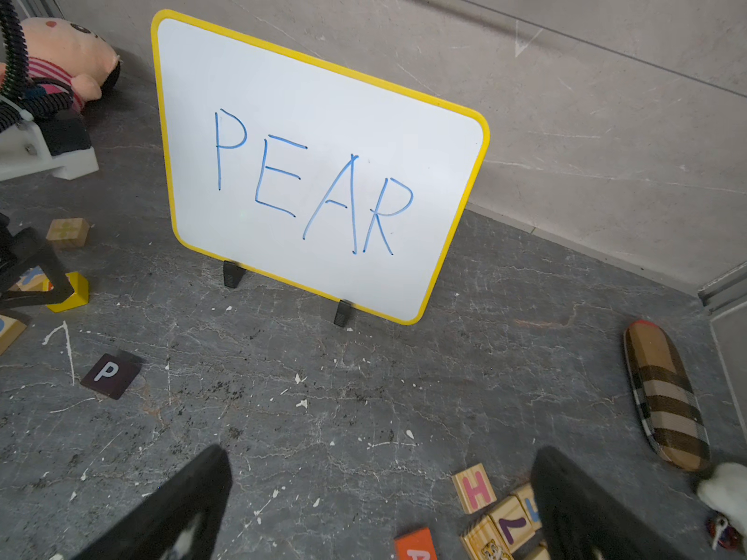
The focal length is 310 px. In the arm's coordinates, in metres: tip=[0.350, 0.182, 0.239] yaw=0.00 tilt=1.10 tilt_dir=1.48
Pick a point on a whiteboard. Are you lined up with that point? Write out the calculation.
Whiteboard: at (324, 166)
Going straight down, the gripper lands at: (343, 503)
Gap right in the picture ≈ -0.049 m
Gap up in the picture ≈ 0.237 m
Picture right, in the arm's axes = (cos(yaw), sin(yaw)) = (cos(0.00), sin(0.00)) = (1.000, 0.000)
Picture up, in the arm's axes = (-sin(yaw), cos(yaw)) = (0.000, 1.000)
Move = gap right × picture right + gap up × picture up = -0.049 × (1.000, 0.000) + 0.237 × (0.000, 1.000) = (-0.049, 0.237) m
Goal = tip + move = (0.350, 0.182) + (-0.049, 0.237) = (0.301, 0.419) m
Distance to move = √((-0.049)² + 0.237²) = 0.242 m
Lined up (within 0.02 m)? 0.242 ≥ 0.02, so no
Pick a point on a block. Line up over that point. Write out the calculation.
Block: at (470, 481)
Going straight down, the gripper lands at: (343, 503)
Gap right in the picture ≈ 0.115 m
Gap up in the picture ≈ 0.017 m
Picture right, in the arm's axes = (cos(yaw), sin(yaw)) = (cos(0.00), sin(0.00)) = (1.000, 0.000)
Picture up, in the arm's axes = (-sin(yaw), cos(yaw)) = (0.000, 1.000)
Move = gap right × picture right + gap up × picture up = 0.115 × (1.000, 0.000) + 0.017 × (0.000, 1.000) = (0.115, 0.017) m
Goal = tip + move = (0.350, 0.182) + (0.115, 0.017) = (0.465, 0.199) m
Distance to move = √(0.115² + 0.017²) = 0.116 m
Lined up before the move (within 0.02 m)? 0.116 ≥ 0.02, so no
